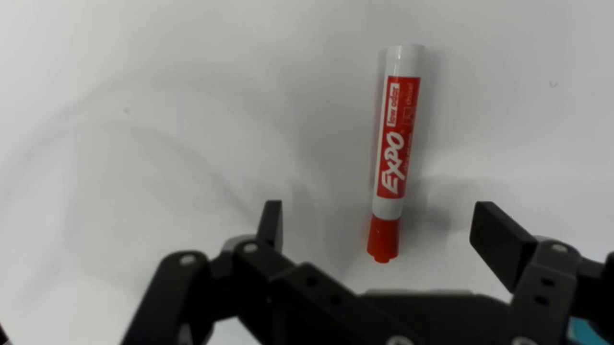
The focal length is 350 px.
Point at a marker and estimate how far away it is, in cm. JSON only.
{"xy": [401, 80], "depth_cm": 17.2}
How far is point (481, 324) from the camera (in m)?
0.085
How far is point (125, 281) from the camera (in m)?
0.224
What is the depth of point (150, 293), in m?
0.093
